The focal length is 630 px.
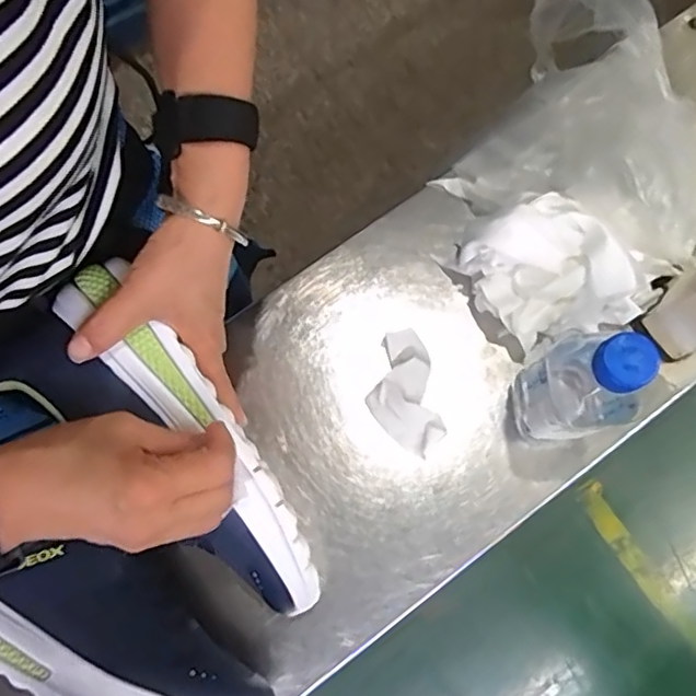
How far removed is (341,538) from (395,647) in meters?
0.097

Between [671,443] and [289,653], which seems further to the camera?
[671,443]

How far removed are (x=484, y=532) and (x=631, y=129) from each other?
0.328m

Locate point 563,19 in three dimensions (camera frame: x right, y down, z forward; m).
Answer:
(0.233, -0.357, 0.683)

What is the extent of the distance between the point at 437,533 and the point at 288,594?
12.9 centimetres

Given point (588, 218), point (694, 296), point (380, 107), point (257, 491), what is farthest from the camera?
point (380, 107)

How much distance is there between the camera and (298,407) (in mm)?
506

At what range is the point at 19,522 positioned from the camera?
0.964 ft

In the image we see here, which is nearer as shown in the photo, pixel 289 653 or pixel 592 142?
pixel 289 653

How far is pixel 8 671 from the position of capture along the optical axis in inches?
14.83

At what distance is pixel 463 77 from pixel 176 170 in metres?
1.236

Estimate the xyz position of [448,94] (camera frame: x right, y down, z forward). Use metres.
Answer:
(0.223, -0.564, 1.402)

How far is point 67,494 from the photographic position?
0.293 metres

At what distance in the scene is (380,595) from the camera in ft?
1.537

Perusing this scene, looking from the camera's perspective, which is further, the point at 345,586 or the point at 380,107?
the point at 380,107

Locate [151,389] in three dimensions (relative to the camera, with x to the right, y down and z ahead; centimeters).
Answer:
(-11.3, 2.4, 36.1)

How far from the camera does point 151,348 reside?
0.361m

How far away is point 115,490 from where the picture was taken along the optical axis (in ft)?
0.957

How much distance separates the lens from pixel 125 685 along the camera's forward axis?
370 millimetres

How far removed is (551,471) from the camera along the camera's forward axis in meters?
0.488

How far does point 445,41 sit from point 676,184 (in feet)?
3.761

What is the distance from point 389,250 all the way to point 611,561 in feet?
1.017

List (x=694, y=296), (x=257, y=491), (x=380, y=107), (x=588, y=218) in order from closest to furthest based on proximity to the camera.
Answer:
(x=257, y=491) → (x=694, y=296) → (x=588, y=218) → (x=380, y=107)
